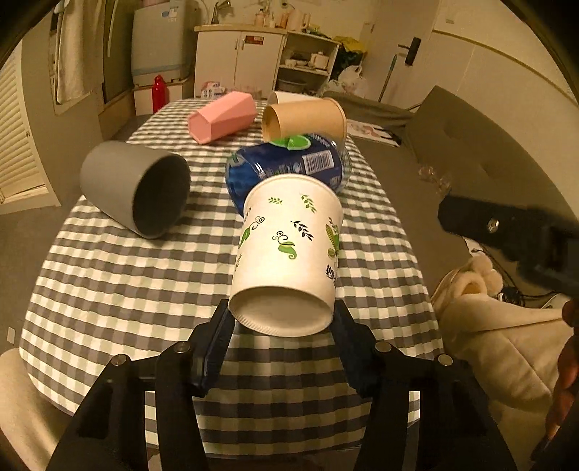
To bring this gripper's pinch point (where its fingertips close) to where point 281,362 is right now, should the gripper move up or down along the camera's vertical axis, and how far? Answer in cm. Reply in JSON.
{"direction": "down", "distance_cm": 3.9}

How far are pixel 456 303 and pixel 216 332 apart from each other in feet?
1.347

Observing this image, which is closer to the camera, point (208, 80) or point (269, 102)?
point (269, 102)

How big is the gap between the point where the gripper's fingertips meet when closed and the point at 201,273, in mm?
68

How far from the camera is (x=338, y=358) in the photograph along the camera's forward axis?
5.36 inches

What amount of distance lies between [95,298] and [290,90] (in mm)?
2155

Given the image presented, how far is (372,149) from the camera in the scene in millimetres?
849

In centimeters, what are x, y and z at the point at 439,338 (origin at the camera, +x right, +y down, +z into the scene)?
(14.6, 8.4, 15.4)

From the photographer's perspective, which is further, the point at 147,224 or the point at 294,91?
the point at 294,91

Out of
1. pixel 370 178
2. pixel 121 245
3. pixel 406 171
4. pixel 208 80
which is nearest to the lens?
pixel 121 245

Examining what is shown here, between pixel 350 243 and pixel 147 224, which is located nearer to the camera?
pixel 147 224

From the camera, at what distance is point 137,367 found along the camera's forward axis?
0.065 m

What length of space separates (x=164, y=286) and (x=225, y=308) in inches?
2.91

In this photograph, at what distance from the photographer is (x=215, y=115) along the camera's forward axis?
0.245 m

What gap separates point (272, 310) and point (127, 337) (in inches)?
4.09

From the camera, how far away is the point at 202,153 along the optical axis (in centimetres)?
25.9

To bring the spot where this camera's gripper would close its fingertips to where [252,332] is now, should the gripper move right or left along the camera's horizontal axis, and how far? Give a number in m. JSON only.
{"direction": "left", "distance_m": 0.019}

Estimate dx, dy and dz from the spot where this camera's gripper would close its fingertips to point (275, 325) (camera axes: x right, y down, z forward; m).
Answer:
(-0.003, 0.009, -0.010)

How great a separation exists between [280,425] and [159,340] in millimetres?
94

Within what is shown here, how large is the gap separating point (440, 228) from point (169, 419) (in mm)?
813

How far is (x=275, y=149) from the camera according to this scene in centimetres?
16.7

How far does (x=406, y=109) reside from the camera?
3.516 ft

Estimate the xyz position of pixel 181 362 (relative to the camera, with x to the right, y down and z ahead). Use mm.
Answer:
(-36, 41, 67)

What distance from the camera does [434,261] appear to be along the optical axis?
1.694 ft

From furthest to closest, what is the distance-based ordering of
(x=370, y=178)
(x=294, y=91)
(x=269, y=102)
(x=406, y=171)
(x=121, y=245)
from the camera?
(x=294, y=91) → (x=406, y=171) → (x=269, y=102) → (x=370, y=178) → (x=121, y=245)

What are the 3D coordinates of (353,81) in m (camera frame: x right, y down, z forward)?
(0.653, -1.512, 1.530)

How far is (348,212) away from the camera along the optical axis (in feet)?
0.755
